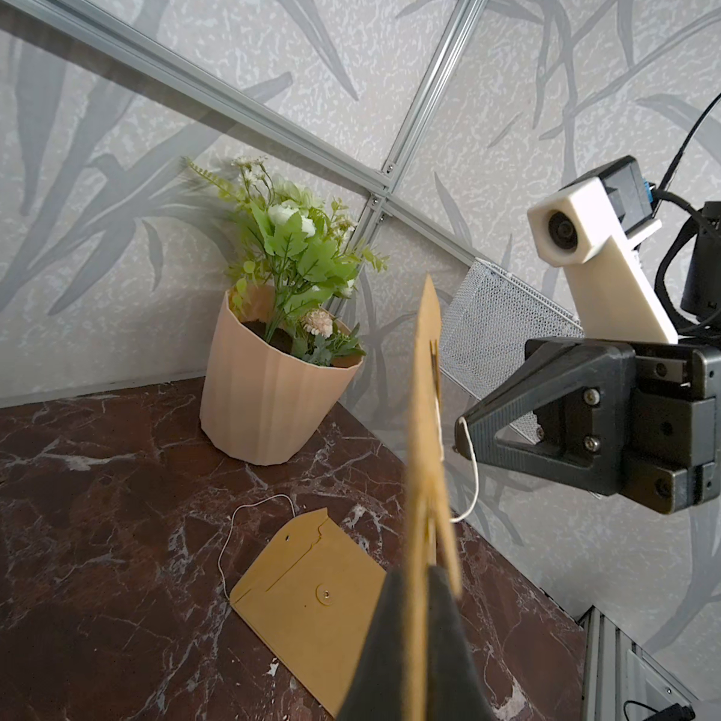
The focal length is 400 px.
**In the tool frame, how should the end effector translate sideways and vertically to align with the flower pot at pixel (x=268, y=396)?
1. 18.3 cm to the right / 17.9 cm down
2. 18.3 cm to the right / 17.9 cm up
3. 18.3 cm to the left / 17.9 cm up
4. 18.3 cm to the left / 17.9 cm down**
4. 18.3 cm to the left / 17.9 cm down

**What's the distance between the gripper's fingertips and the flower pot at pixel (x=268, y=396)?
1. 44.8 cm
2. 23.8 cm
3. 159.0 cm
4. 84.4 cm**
1. 44.8 cm

